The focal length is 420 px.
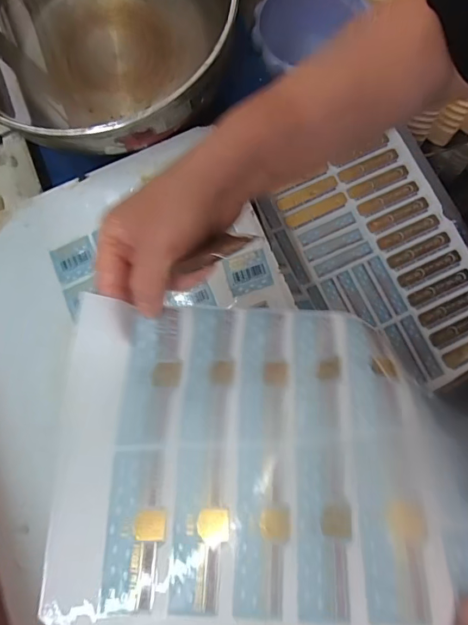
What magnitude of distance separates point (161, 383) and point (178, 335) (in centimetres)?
3.4

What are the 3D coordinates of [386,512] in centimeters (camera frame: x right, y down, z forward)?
(9.1, 11.6, 25.3)

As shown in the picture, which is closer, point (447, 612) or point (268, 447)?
point (447, 612)

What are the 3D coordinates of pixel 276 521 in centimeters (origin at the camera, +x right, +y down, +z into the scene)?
(3.0, 13.5, 28.9)

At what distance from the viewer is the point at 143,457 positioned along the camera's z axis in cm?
30.7

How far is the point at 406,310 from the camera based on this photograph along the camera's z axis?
1.819 ft

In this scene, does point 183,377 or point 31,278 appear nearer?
point 183,377

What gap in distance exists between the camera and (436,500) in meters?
0.249

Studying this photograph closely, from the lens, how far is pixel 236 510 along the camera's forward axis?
0.994 ft

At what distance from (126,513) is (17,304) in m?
0.288

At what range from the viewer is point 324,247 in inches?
22.78

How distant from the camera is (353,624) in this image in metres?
0.236

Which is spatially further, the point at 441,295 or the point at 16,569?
the point at 441,295

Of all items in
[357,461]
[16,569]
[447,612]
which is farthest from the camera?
[16,569]

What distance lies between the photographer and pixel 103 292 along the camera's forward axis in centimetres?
28.0

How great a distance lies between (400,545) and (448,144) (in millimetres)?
840

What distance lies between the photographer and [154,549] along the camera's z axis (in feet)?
0.989

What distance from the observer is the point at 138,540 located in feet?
0.985

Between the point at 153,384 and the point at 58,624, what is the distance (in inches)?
6.01

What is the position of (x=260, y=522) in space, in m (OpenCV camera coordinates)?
(0.019, 0.138, 0.294)

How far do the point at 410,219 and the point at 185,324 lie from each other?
41.4 cm

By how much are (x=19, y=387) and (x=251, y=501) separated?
0.987ft

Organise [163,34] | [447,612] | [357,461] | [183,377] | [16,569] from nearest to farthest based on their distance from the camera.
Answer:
[447,612] → [357,461] → [183,377] → [16,569] → [163,34]
